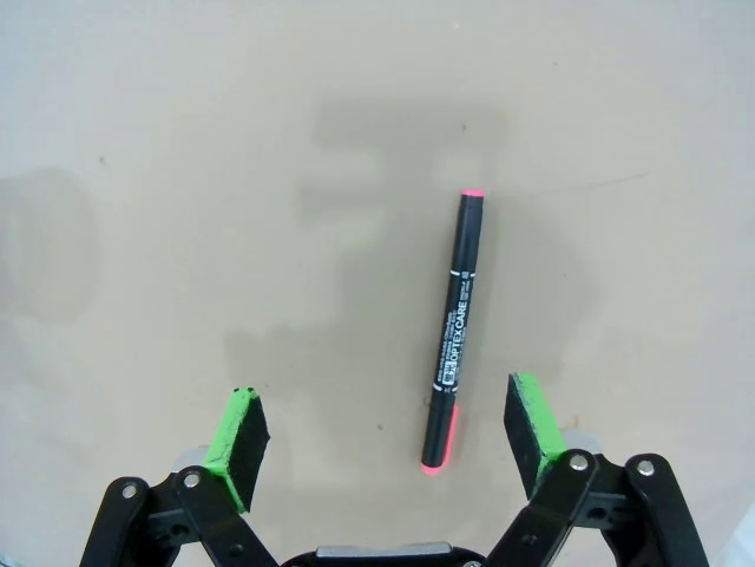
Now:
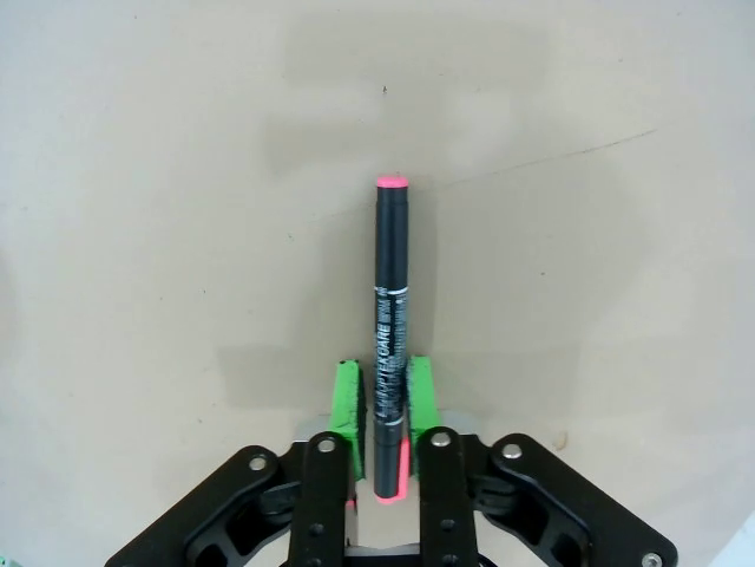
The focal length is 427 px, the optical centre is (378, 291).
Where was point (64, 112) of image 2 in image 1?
[203, 101]
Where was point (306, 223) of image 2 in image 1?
[399, 218]
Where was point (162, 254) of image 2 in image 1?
[274, 230]
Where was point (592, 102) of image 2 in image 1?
[603, 152]
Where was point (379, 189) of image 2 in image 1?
[463, 197]
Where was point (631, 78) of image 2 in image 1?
[631, 137]
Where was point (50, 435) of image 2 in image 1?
[97, 400]
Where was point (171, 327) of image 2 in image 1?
[267, 294]
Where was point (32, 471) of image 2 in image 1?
[59, 442]
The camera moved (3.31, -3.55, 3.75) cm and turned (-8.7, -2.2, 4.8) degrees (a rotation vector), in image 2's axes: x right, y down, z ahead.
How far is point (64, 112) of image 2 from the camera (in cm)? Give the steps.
In image 1: (203, 101)
Lens distortion: too large to triangulate
Depth ~ 11.0 cm
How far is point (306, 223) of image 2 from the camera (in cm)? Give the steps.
In image 1: (399, 218)
Lens distortion: small
Corrected for the turn = (399, 218) rotated by (8.7, 2.2, -4.8) degrees = (407, 146)
Disparity in x = 407 - 306 = 101 px
Pixels from centre = 407 - 378 = 29 px
Depth = (focal length * move right - pixels from centre * move ahead) / disparity = (427 * 3.31 - 29 * 3.75) / 101 = (1413.37 - 108.75) / 101 = 1304.62 / 101 = 12.9 cm
